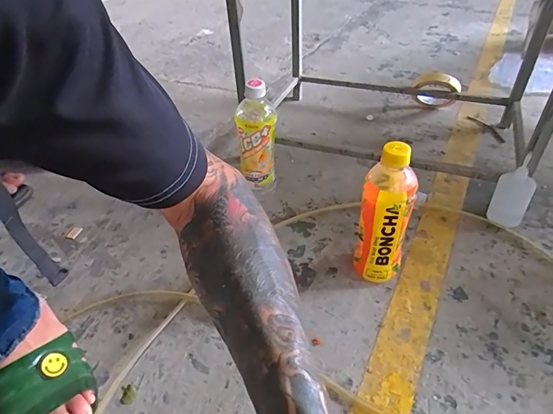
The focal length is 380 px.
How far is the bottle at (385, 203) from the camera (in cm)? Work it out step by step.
Edge pixels: (399, 141), (373, 282)
Actual span: about 18.7 cm
Span in pixels = sqrt((399 - 373)^2 + (282 - 141)^2) = 143 px
Distance = focal length * actual span / span in pixels = 380 * 18.7 / 143 = 49.7 cm
